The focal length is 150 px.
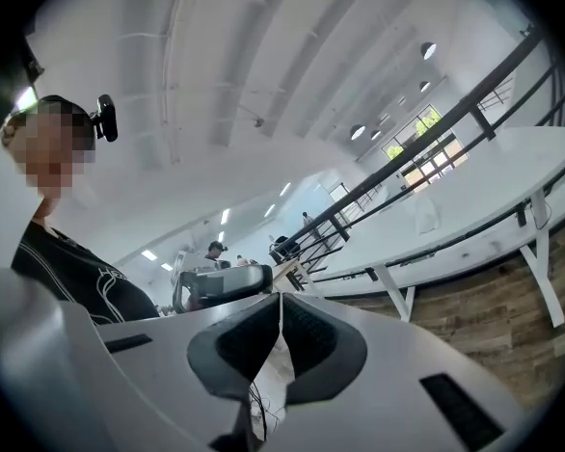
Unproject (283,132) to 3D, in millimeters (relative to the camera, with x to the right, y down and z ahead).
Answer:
(48, -3074, 4304)

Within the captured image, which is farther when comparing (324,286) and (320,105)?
(320,105)

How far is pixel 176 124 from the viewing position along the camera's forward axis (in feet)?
5.844

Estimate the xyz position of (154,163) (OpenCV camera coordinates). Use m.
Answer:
(-2.449, -1.205, 2.134)

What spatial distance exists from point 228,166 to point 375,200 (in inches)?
227.22

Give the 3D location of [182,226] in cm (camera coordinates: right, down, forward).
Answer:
(-186.1, 1.7, 240.9)

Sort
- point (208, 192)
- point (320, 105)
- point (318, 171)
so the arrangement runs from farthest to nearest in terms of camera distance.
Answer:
point (318, 171)
point (320, 105)
point (208, 192)

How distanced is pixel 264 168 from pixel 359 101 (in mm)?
4612

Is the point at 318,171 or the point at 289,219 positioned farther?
the point at 289,219

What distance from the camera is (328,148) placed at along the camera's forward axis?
18.580 ft

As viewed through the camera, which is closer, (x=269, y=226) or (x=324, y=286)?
(x=324, y=286)

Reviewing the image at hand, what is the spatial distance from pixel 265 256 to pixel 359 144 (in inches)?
277.41

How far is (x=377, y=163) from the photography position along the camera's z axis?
606.9cm

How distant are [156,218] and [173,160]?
3.869 feet

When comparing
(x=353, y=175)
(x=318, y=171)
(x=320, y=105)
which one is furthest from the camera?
(x=353, y=175)

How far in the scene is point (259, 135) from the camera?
3758mm

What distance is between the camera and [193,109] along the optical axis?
1.918 m

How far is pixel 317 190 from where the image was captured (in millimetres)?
6595

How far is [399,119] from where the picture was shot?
165.65 inches

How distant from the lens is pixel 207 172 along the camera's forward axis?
9.356ft

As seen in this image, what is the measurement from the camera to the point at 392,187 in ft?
19.902

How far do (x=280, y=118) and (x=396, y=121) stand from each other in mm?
5071

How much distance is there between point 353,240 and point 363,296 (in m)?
0.983
